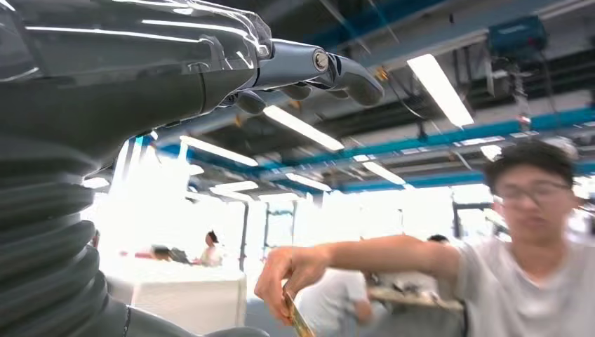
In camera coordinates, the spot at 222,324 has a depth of 50.6 cm.
